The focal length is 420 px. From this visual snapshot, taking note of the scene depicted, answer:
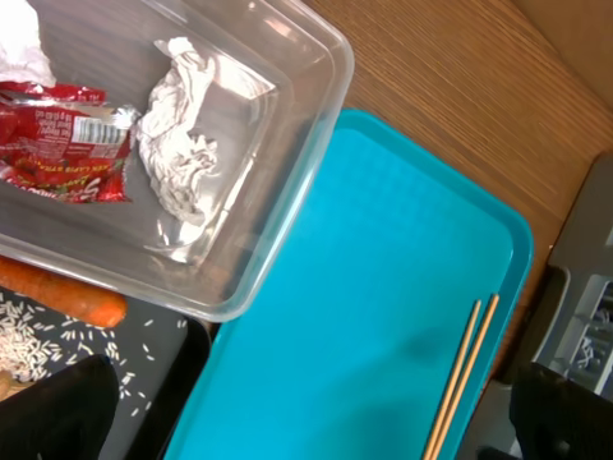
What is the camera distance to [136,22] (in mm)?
291

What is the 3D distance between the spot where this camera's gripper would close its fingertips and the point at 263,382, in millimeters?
285

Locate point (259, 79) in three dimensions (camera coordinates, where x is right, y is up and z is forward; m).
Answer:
(-0.037, 0.119, 0.330)

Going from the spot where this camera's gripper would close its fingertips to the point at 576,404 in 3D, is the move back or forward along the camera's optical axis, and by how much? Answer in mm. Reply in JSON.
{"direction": "back", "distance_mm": 23}

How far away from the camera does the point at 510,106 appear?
1.461 feet

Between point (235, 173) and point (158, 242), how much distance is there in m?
0.079

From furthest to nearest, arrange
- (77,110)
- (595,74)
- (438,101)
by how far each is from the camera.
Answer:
(595,74), (438,101), (77,110)

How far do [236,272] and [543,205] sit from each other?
397 mm

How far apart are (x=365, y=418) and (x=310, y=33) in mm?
348

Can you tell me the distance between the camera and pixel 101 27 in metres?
0.284

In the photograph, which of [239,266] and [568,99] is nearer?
[239,266]

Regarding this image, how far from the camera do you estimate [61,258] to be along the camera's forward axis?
0.207 meters

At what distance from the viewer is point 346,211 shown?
0.375 meters

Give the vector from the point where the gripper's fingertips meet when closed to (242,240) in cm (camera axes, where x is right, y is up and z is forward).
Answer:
(-4.8, 2.6, 20.8)

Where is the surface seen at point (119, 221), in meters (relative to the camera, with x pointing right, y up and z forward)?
(-0.135, 0.006, 0.301)

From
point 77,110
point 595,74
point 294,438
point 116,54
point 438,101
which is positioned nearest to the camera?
point 77,110

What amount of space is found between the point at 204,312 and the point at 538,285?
1.398 ft

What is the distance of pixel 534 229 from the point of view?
0.480m

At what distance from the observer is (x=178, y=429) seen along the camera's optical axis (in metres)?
0.324

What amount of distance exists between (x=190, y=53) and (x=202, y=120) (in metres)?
0.059

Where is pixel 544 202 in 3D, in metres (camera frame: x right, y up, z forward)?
(0.282, 0.032, 0.483)

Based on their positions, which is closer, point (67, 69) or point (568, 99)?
point (67, 69)

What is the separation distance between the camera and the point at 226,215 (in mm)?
334

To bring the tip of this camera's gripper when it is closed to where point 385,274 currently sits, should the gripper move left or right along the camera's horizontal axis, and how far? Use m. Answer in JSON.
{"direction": "right", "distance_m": 0.075}

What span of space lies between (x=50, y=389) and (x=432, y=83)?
1.330 feet

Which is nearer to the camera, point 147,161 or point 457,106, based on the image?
point 147,161

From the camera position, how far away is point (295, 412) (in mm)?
375
